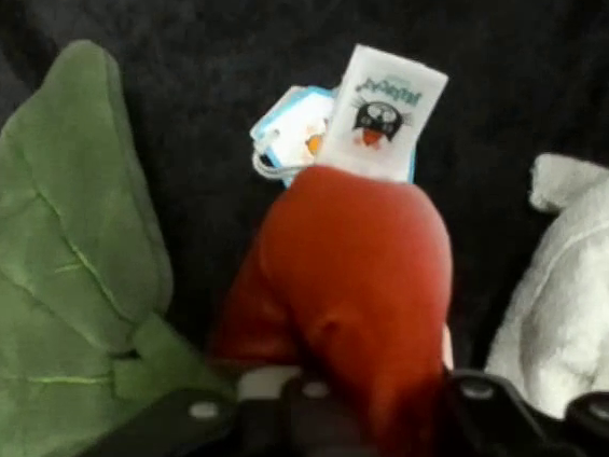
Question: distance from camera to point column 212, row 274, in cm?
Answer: about 25.1 cm

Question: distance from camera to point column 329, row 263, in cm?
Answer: about 14.6 cm

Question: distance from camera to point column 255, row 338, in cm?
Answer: about 15.7 cm

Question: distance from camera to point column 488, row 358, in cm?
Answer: about 25.3 cm

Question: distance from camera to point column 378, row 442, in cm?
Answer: about 13.2 cm

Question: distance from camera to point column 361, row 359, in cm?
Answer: about 13.8 cm

